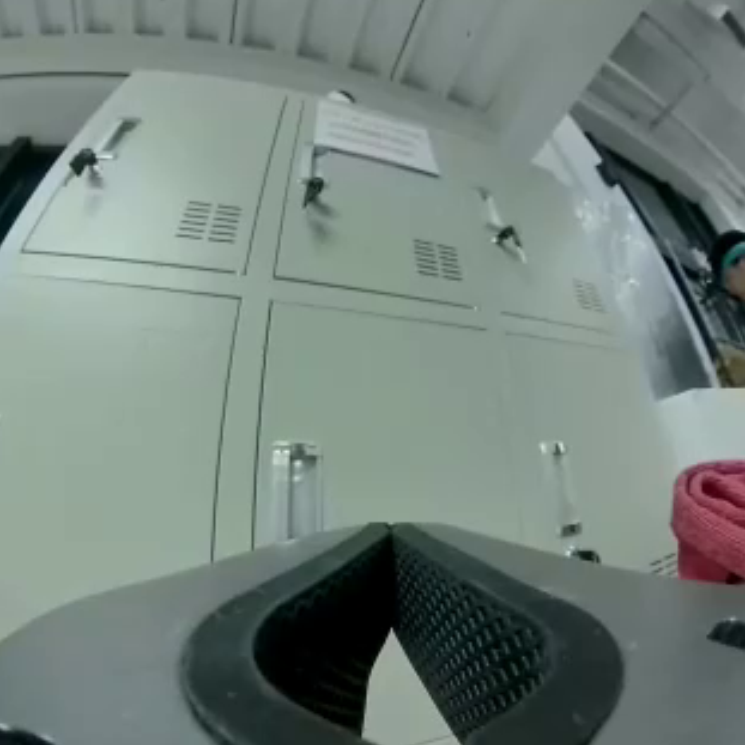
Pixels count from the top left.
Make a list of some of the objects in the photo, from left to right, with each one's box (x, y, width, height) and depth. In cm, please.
- gray metal locker cabinet: [24, 74, 263, 199], 40.0 cm
- gray metal locker cabinet: [256, 302, 264, 239], 35.3 cm
- gray metal locker cabinet: [275, 101, 214, 206], 46.7 cm
- white paper sheet: [314, 101, 124, 74], 56.1 cm
- gray metal locker cabinet: [477, 158, 143, 175], 55.3 cm
- gray metal locker cabinet: [503, 333, 173, 237], 45.4 cm

